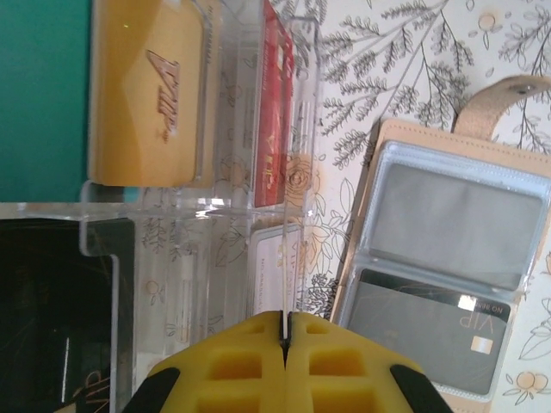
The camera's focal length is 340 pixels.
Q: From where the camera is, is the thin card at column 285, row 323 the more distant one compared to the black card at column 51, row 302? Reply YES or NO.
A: NO
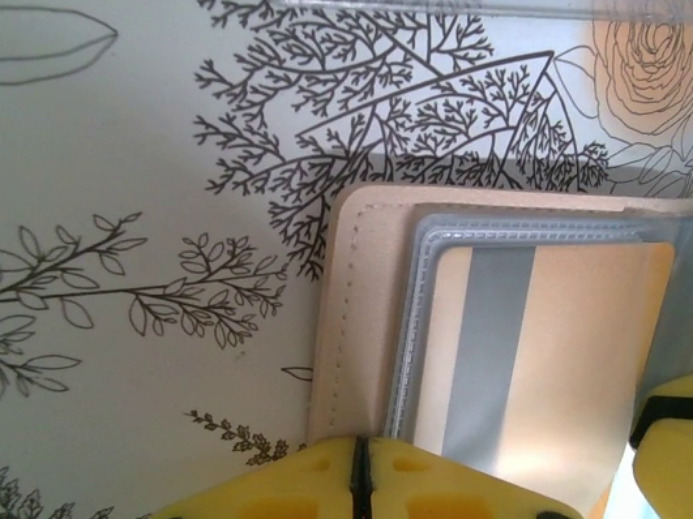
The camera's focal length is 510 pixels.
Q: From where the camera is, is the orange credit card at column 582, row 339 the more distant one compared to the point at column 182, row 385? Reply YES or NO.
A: YES
